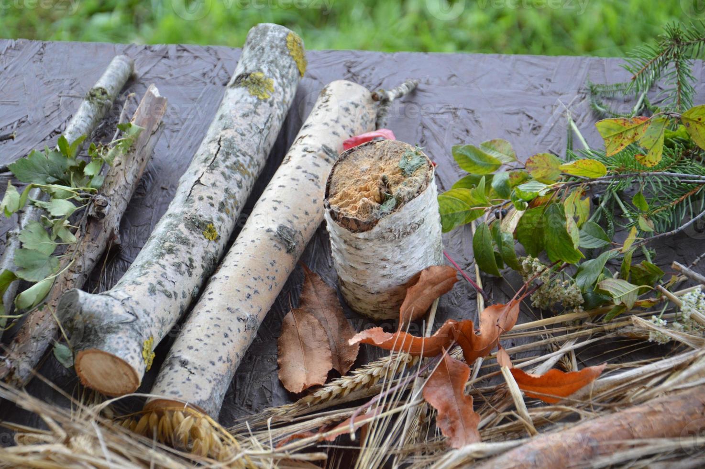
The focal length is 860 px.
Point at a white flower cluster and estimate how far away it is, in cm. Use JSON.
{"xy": [550, 286], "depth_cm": 64.8}
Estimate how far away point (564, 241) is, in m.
0.627
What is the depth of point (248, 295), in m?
0.651
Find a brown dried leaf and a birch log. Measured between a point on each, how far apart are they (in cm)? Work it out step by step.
Brown dried leaf: pixel (550, 379), depth ≈ 56.5 cm
Birch log: pixel (188, 221), depth ≈ 67.3 cm
Difference across the image ≈ 27.9 cm
Depth difference = 67.3 − 56.5 = 10.8 cm
Straight-line distance = √(difference across the image² + depth difference²) = √(27.9² + 10.8²) = 29.9 cm
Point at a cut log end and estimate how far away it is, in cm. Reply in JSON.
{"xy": [376, 183], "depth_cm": 60.9}
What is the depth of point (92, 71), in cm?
88.6
